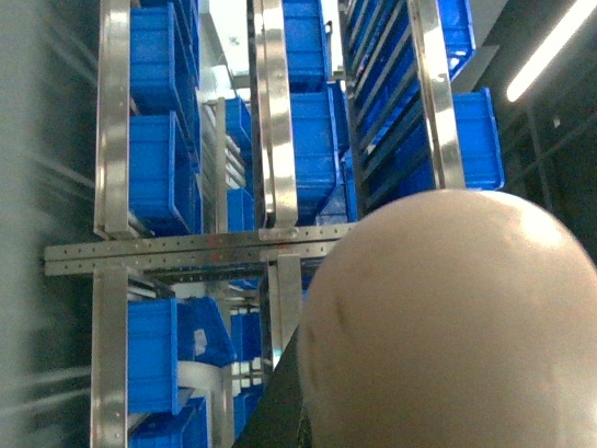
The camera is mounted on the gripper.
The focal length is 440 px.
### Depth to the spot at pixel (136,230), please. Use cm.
153.1cm

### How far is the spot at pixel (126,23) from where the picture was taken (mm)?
1541mm

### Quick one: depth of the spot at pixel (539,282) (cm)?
6.2cm

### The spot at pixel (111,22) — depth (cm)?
153.9cm

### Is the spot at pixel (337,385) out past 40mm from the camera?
yes

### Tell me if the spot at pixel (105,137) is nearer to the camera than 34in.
no

